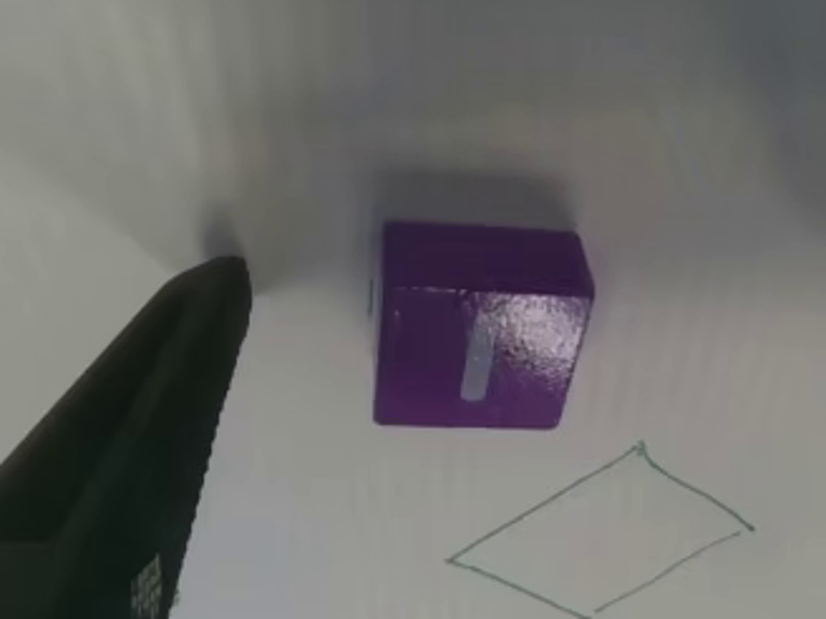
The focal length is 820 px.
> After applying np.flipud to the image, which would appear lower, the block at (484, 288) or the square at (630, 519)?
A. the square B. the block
B
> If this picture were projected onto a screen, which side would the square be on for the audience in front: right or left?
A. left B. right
B
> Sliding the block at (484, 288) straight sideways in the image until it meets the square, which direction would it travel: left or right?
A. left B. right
B
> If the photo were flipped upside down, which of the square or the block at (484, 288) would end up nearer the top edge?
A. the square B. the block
A
